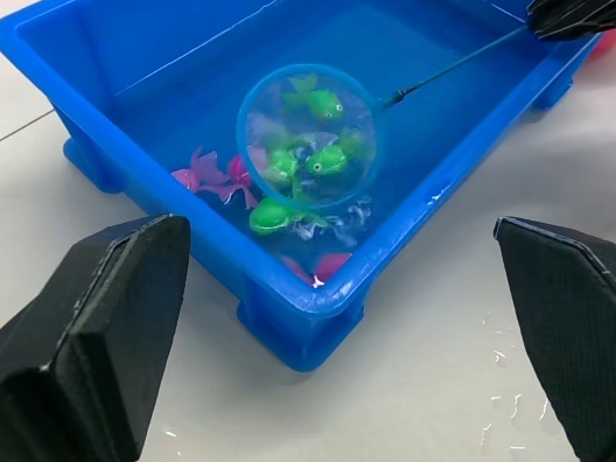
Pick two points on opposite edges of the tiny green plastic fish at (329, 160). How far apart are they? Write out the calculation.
Physical size ≈ 2.0 cm
Endpoints: (308, 171), (345, 153)
Apparent size = sqrt((345 - 308)^2 + (171 - 153)^2) = 41 px
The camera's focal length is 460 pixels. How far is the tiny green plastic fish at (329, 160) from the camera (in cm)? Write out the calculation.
Distance from the camera = focal length * physical size / apparent size = 460 * 2.0 / 41 = 22.4 cm
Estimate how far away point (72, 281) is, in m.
0.06
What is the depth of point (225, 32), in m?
0.28
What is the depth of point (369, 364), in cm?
22.5
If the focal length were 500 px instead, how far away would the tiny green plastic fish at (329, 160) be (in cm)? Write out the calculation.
Distance from the camera = focal length * physical size / apparent size = 500 * 2.0 / 41 = 24.4 cm
